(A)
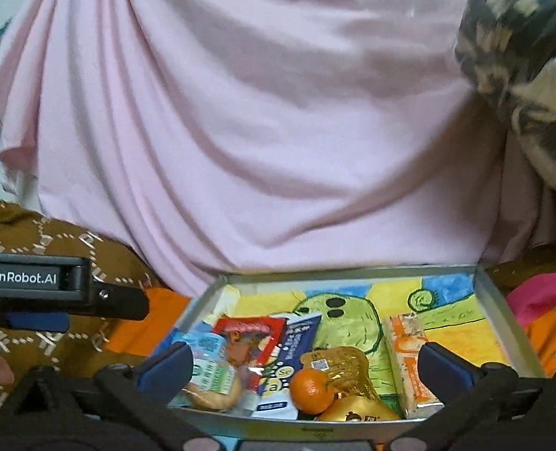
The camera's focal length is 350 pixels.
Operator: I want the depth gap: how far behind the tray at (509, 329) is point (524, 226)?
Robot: 0.126 m
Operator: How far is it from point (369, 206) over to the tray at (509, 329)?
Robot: 0.250 m
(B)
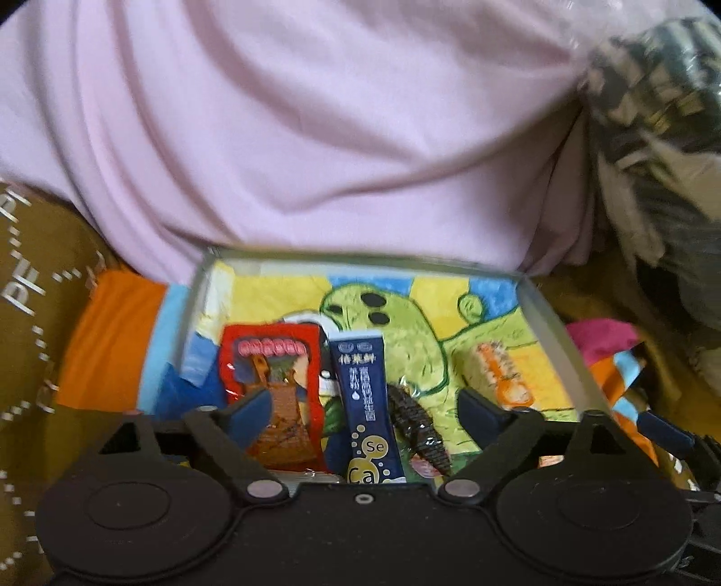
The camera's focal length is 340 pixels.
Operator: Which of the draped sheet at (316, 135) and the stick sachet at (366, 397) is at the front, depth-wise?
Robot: The stick sachet
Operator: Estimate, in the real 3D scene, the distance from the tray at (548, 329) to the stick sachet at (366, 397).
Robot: 0.226 m
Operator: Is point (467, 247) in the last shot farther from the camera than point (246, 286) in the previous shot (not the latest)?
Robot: No
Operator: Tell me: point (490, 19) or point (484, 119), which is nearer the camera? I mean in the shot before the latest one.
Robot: Point (490, 19)
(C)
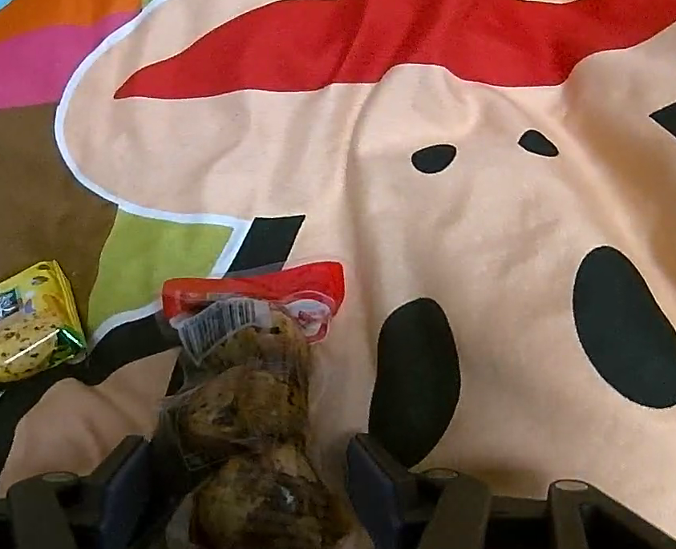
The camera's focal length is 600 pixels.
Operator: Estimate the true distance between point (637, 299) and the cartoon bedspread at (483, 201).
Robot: 0.053 m
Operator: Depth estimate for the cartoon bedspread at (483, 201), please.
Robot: 0.170 m
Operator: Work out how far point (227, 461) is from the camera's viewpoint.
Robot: 0.118 m
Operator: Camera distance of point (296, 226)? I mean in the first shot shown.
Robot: 0.466 m
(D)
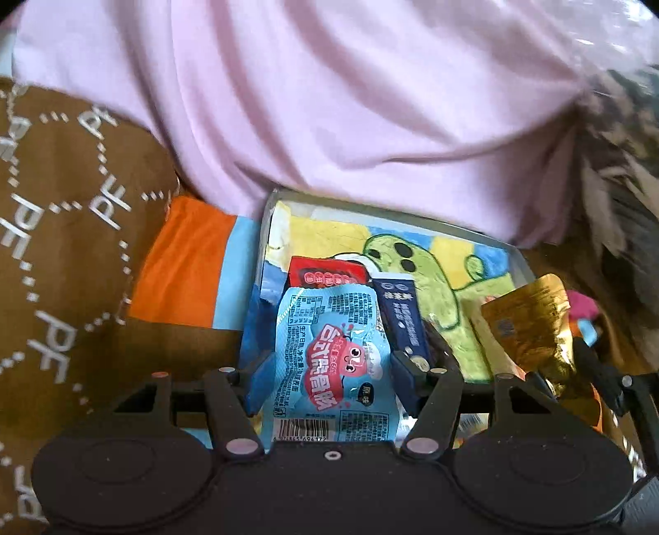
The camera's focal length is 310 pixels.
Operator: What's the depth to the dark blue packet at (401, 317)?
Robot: 0.268 m
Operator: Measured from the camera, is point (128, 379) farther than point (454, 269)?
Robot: No
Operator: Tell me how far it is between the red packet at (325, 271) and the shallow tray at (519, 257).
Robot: 0.296 m
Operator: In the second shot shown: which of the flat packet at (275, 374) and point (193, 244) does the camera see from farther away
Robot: Point (193, 244)
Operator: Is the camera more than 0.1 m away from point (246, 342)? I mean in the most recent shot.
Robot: Yes
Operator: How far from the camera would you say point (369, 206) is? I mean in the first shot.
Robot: 0.471 m
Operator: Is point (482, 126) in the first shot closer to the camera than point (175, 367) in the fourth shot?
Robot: No
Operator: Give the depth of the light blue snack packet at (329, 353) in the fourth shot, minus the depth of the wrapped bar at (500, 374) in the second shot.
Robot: -0.109 m
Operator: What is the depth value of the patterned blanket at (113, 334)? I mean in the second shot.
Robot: 0.203 m
